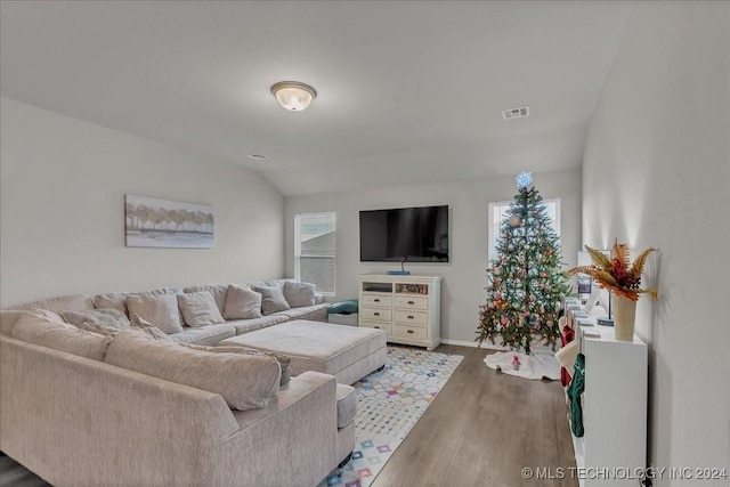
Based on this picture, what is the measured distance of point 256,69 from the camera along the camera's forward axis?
8.16 feet

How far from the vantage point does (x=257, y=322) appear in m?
4.36

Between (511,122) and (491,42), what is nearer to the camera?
(491,42)

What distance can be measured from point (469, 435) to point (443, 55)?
264cm

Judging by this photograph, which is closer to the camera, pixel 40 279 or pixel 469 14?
pixel 469 14

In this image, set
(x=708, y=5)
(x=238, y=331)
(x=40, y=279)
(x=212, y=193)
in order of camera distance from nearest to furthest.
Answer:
1. (x=708, y=5)
2. (x=40, y=279)
3. (x=238, y=331)
4. (x=212, y=193)

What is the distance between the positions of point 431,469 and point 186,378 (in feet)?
5.13

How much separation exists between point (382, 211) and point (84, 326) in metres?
3.93

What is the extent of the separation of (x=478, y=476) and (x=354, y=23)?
2727mm

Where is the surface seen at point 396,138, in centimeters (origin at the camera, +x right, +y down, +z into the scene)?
(36, -121, 404)

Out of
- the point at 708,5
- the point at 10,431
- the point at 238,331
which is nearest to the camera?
the point at 708,5

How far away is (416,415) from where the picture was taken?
2820 mm

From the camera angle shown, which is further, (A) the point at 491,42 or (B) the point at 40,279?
(B) the point at 40,279

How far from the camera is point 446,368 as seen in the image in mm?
3918

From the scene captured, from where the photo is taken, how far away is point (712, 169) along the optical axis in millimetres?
1071

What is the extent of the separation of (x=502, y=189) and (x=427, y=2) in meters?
3.35

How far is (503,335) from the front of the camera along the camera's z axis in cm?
401

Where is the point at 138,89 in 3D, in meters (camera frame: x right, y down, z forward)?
(-1.83, -1.25, 2.84)

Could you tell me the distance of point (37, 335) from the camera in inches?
80.8

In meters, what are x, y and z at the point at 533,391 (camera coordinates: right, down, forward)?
(1.58, 1.39, 3.29)

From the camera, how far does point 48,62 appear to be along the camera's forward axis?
7.95 ft

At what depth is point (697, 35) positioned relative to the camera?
117 cm

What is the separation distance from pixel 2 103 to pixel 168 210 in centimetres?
169
